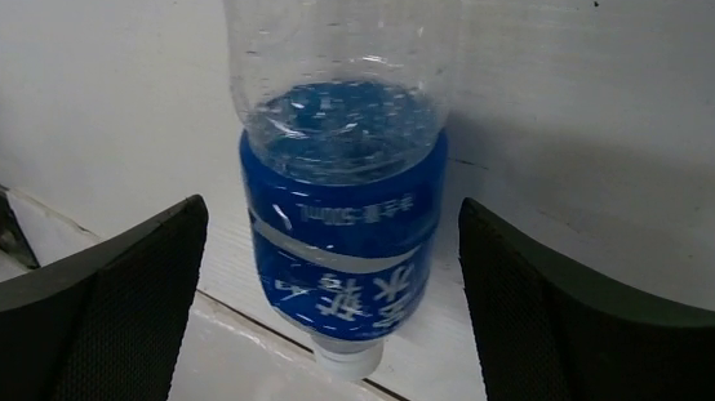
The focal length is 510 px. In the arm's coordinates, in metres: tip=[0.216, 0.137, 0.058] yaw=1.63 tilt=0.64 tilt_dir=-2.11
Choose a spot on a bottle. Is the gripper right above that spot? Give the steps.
Bottle: at (341, 210)
Where the gripper would land: (331, 209)
Gap right in the image ~ 0.010 m
Gap up in the image ~ 0.008 m
Image right, in the arm's axes = (cos(yaw), sin(yaw)) = (cos(1.63), sin(1.63)) = (-0.059, 0.998)
Image up, in the arm's axes = (-sin(yaw), cos(yaw)) = (-0.998, -0.059)
Move = gap right * image right + gap up * image up = 0.010 * (-0.059, 0.998) + 0.008 * (-0.998, -0.059) = (-0.009, 0.010) m
New position = tip + move = (0.216, 0.137) + (-0.009, 0.010) = (0.207, 0.147) m
Distance to move = sqrt((-0.009)**2 + 0.010**2) = 0.013 m
Lined up (within 0.02 m)? 0.013 < 0.02, so yes
